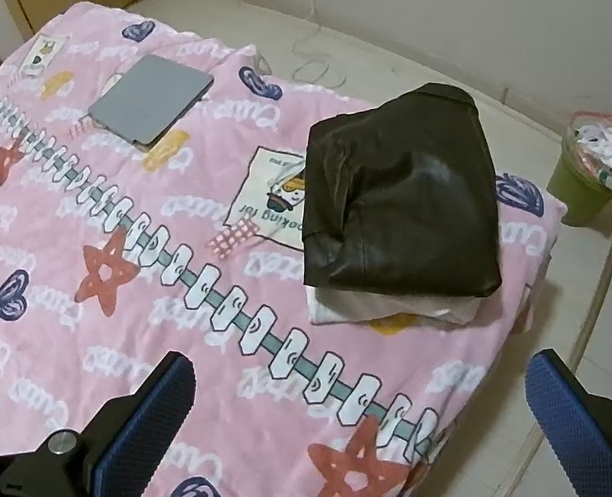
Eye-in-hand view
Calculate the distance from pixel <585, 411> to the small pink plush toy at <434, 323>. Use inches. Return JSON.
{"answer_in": null}
Give the pixel coordinates of a folded white garment. Return JSON.
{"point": [393, 309]}
Point to a green bin. Return JSON.
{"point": [591, 178]}
